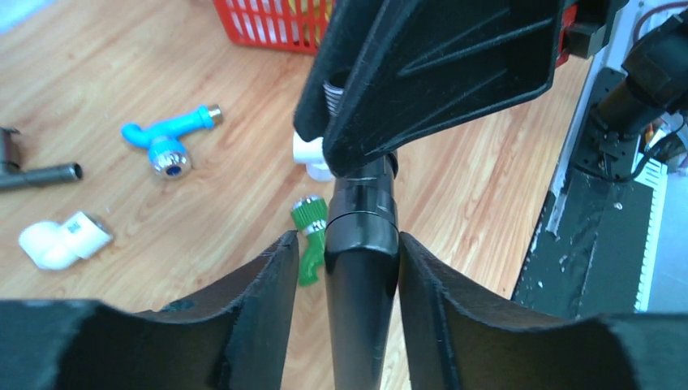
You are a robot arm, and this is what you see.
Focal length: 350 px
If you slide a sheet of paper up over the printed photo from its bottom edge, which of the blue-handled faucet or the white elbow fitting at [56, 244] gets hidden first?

the white elbow fitting

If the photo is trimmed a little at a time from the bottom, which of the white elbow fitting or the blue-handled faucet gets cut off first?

the white elbow fitting

